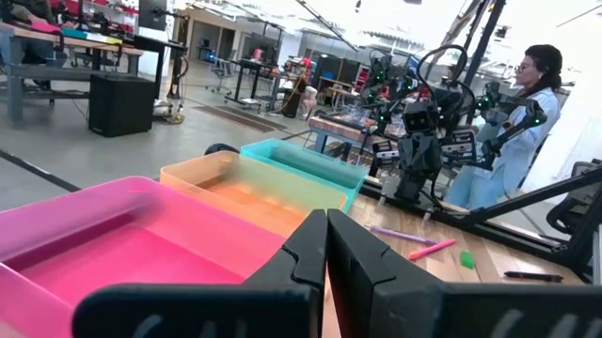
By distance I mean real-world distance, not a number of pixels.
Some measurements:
point-to-point distance the spot at x=340, y=286–the spot at x=333, y=132:
180.4 cm
the spot at x=333, y=132 distance from lens:
185.9 cm
the spot at x=32, y=268 camera range:
29.6 cm
depth to the spot at x=247, y=250:
36.1 cm
d(the spot at x=250, y=241, the spot at x=288, y=95):
475.1 cm
distance between the spot at x=392, y=268 and the spot at x=32, y=268:
37.5 cm
